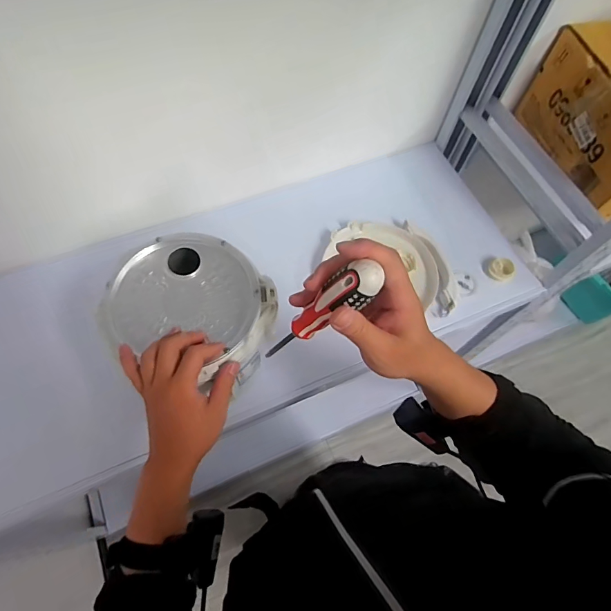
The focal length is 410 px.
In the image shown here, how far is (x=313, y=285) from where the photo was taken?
35.6 cm

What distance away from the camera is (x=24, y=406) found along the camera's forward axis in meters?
0.886

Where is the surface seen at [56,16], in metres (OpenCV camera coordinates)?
(-0.380, -0.440, 0.630)

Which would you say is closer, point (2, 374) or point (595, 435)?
point (2, 374)

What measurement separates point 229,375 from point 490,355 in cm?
191.2

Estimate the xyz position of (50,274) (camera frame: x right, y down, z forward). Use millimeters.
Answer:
(-513, -62, 830)

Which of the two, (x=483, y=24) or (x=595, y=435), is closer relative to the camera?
(x=483, y=24)

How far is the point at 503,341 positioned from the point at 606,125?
4.653 ft

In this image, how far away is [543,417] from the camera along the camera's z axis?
435mm

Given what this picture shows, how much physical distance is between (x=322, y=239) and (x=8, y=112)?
56.7 centimetres

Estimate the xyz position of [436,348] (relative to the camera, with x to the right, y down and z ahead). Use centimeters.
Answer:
(12.3, 4.0, 38.8)

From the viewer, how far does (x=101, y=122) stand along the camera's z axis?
71.4 centimetres

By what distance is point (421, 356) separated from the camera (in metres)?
0.372

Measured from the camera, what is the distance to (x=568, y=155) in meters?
0.855

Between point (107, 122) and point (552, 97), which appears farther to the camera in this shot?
point (552, 97)

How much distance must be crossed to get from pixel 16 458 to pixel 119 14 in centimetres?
86.7

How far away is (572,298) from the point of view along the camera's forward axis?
1778 millimetres

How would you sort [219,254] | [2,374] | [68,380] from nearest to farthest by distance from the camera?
[219,254] → [2,374] → [68,380]

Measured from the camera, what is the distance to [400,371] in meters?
0.367

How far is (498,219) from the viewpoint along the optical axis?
1.636 m

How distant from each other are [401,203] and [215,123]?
41.4 centimetres

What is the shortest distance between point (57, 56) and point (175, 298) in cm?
46.0

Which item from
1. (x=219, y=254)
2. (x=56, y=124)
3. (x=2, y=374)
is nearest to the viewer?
(x=219, y=254)
